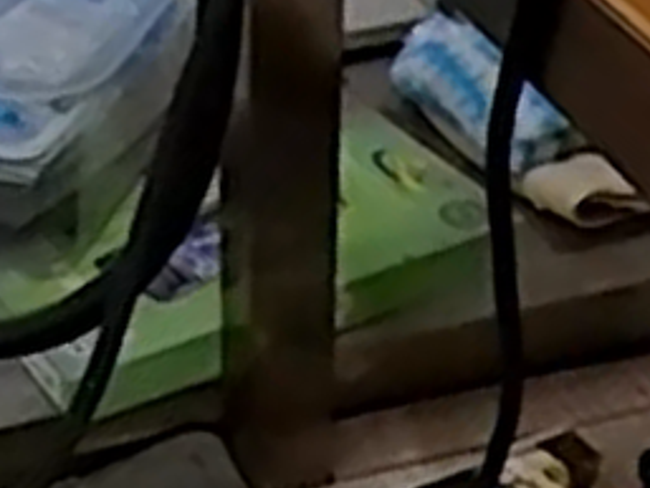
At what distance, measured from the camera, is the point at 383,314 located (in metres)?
0.63

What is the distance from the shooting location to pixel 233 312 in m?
0.60

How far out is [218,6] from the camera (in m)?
0.46

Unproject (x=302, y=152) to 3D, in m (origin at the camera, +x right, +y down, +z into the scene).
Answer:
(-0.007, -0.028, 0.551)

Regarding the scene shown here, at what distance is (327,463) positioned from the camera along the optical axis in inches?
25.22

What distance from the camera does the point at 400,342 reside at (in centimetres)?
62.9

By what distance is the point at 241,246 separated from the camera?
59.6 cm

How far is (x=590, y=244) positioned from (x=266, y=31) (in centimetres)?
21.9

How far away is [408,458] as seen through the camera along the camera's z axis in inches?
25.17

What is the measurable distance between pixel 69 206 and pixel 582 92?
328 mm

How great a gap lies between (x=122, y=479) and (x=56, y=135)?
0.402 ft

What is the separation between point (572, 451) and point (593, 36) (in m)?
0.29

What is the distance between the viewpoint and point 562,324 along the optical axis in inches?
26.06

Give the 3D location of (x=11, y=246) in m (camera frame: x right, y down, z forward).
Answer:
(-0.115, 0.001, 0.639)

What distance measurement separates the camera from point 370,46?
2.519 feet

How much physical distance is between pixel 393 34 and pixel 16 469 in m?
0.27

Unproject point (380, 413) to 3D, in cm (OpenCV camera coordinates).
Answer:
(2.0, 6.1, 64.2)
